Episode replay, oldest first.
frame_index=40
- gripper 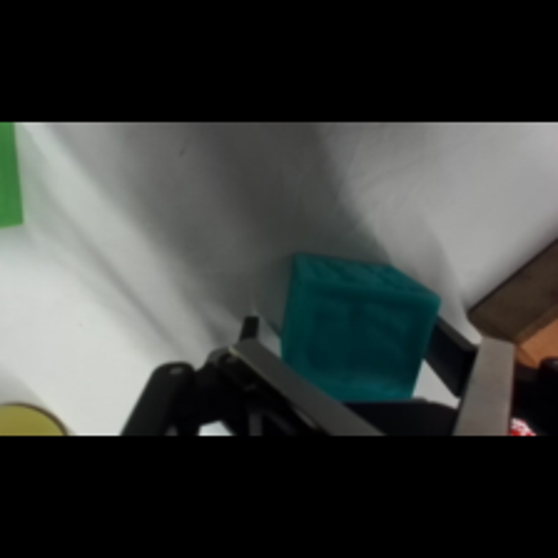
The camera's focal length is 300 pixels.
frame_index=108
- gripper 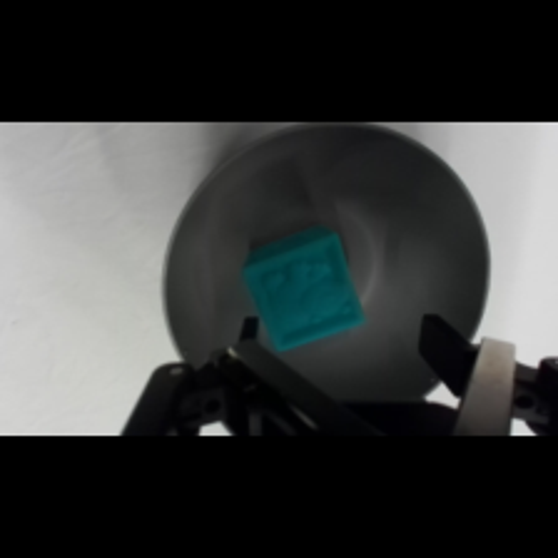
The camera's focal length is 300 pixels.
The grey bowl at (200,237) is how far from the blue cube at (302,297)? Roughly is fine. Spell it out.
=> seven centimetres
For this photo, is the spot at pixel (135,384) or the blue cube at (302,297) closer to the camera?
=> the blue cube at (302,297)
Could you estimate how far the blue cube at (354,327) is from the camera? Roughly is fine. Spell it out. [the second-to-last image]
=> twelve centimetres
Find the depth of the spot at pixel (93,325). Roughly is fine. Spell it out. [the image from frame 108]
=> twenty-two centimetres
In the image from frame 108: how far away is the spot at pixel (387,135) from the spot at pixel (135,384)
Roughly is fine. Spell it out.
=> twenty-four centimetres
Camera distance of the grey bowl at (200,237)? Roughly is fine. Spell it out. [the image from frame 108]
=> eighteen centimetres
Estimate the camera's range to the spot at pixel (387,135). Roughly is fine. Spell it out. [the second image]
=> fourteen centimetres
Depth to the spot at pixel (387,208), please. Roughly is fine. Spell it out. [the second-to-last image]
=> sixteen centimetres
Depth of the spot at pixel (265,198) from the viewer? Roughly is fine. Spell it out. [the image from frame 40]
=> fifteen centimetres
